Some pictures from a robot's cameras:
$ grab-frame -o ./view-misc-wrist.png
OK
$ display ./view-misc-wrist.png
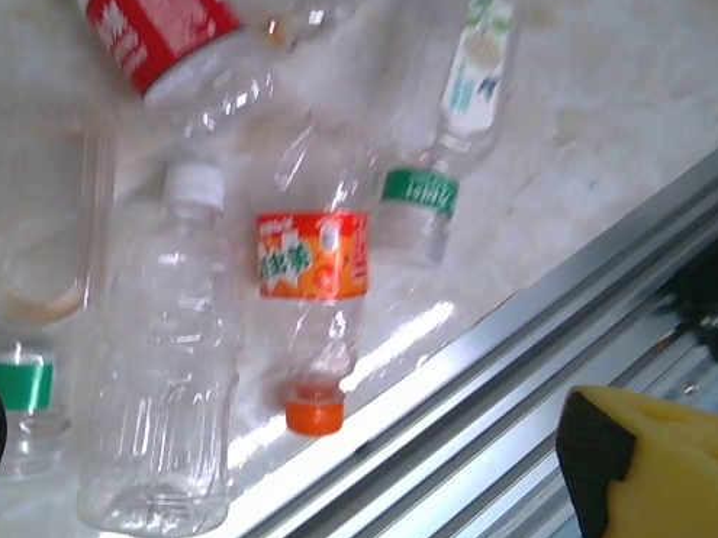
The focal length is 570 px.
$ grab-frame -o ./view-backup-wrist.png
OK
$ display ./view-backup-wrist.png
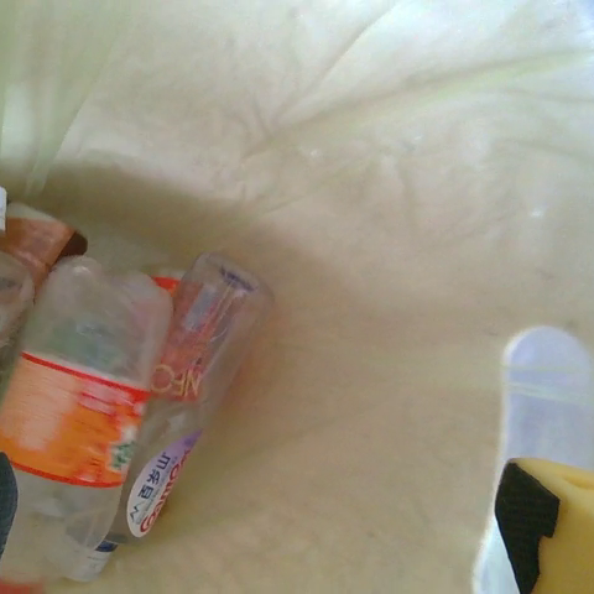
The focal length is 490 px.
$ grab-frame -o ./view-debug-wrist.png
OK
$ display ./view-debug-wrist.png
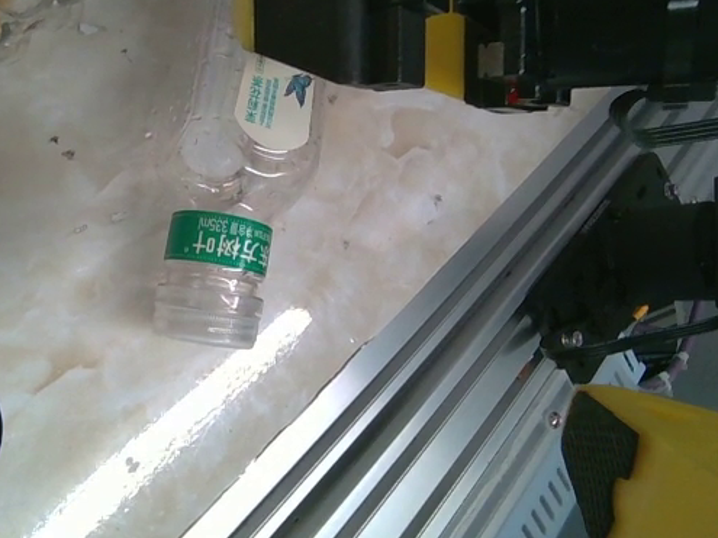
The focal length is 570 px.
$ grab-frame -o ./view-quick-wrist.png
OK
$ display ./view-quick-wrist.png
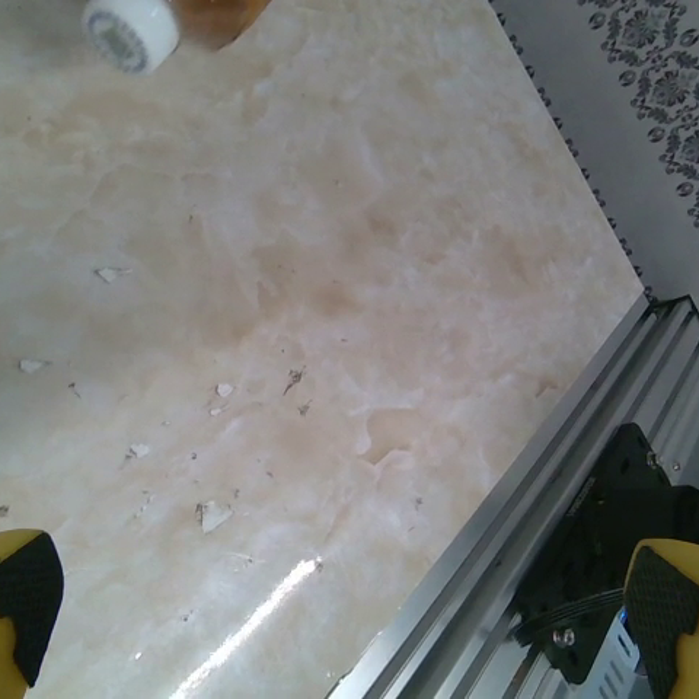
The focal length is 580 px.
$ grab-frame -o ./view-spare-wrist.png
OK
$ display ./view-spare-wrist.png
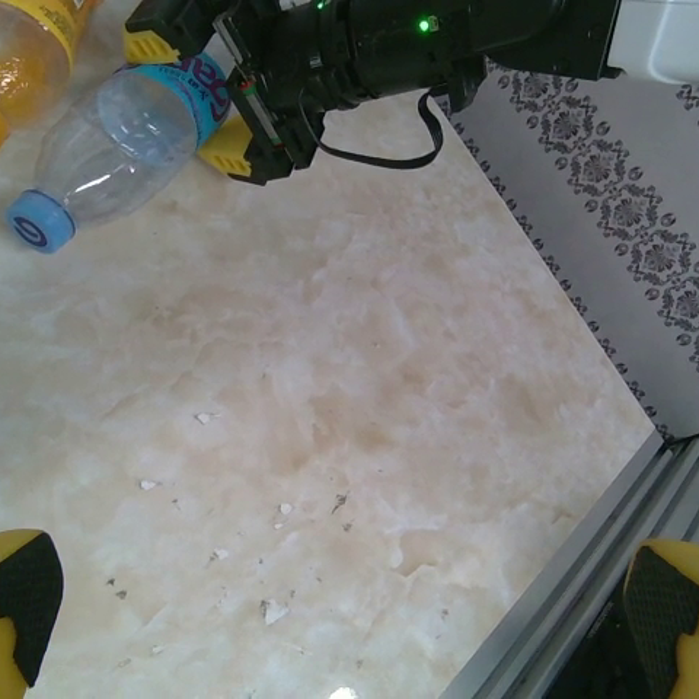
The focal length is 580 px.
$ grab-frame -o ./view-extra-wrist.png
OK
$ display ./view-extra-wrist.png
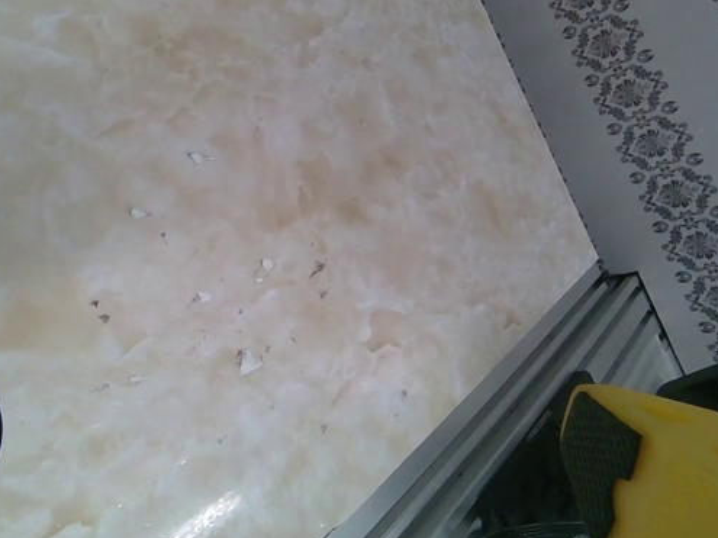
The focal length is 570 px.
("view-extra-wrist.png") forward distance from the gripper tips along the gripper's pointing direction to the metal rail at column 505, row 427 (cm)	24
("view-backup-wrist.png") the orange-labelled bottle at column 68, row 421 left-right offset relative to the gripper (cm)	8 left
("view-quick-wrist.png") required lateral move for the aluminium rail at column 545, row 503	right
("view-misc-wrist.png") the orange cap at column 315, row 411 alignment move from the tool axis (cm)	2 right; 15 down
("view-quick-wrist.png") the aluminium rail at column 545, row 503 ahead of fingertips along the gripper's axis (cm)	23
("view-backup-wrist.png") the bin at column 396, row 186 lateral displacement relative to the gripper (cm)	5 right
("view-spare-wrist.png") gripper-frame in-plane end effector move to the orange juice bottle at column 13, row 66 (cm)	19 left; 8 up
